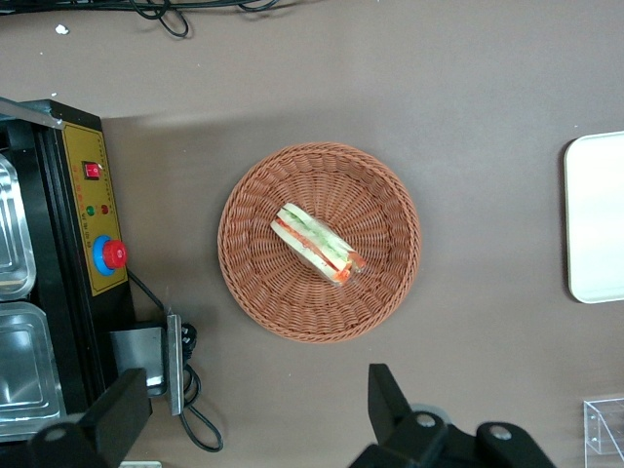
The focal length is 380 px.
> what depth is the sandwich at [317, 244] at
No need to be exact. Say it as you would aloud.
Fifty centimetres
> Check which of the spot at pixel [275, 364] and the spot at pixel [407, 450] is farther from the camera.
The spot at pixel [275, 364]
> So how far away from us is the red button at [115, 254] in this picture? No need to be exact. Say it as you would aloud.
Fifty-three centimetres
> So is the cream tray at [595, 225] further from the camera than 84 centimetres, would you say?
Nope
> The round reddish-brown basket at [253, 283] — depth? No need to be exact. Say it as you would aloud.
Fifty-nine centimetres
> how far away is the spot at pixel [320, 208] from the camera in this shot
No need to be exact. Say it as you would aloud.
Fifty-eight centimetres
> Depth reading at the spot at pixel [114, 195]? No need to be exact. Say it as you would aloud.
Fifty-nine centimetres
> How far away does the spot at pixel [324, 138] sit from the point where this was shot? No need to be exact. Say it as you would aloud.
Fifty-eight centimetres
